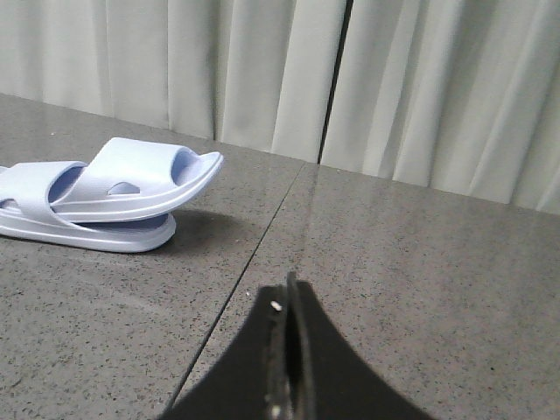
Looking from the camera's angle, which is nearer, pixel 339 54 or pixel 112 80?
pixel 339 54

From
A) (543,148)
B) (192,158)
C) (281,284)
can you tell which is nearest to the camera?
(281,284)

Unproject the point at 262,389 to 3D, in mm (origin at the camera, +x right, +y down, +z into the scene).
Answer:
(-2, 30, 68)

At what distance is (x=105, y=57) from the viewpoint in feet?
2.571

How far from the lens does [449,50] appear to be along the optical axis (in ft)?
2.124

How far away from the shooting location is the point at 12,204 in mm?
437

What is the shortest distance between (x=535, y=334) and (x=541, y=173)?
37.9 centimetres

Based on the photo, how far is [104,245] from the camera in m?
0.437

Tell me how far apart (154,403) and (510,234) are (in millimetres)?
541

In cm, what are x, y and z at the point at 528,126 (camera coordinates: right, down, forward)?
(39.1, -11.4, 67.6)

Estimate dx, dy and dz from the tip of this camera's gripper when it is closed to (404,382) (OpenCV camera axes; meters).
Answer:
(0.098, 0.113, 0.227)

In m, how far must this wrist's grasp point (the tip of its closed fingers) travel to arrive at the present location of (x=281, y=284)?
0.322

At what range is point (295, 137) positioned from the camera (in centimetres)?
76.4

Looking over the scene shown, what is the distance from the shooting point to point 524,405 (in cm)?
33.9

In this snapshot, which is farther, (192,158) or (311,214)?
(311,214)

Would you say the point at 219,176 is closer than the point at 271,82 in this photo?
Yes

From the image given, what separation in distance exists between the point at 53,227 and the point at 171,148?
139mm

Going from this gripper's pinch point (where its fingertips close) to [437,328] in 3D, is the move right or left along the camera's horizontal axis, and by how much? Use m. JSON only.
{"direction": "right", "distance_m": 0.148}

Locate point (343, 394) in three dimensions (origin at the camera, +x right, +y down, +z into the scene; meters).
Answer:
(0.010, 0.030, 0.067)

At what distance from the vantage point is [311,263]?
0.477m

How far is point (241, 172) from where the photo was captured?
686 millimetres

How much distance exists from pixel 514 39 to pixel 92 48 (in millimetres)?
701

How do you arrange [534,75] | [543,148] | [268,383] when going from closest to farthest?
1. [268,383]
2. [534,75]
3. [543,148]

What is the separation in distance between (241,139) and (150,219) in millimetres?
371

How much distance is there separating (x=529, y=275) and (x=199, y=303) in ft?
1.307

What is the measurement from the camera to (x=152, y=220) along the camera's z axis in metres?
0.455

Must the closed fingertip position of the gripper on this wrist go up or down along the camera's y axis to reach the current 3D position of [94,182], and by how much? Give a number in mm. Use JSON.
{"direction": "up", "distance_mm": 49}
